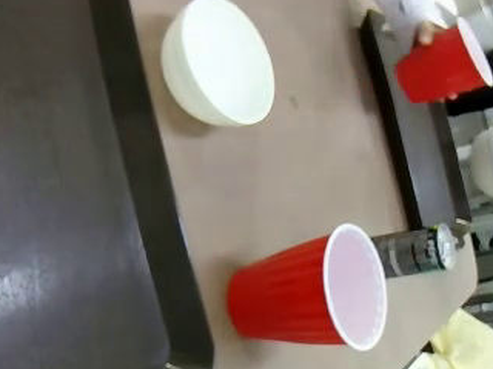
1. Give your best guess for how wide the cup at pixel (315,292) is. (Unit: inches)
3.0
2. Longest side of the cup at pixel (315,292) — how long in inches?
4.9
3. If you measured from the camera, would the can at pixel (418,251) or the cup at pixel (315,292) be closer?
cup
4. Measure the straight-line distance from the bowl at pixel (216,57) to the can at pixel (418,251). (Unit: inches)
11.8
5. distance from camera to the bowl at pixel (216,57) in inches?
16.4
